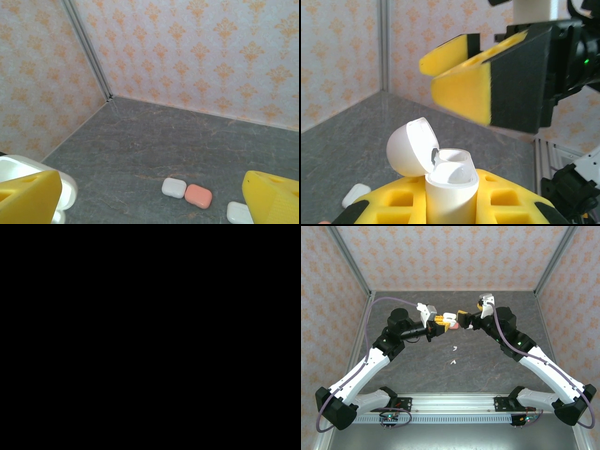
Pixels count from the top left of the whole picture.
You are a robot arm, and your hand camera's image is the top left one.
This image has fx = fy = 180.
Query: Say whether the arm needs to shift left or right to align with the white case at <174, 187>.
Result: right
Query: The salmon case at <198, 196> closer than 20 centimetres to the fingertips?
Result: No
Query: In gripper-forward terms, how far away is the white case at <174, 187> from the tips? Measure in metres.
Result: 0.255
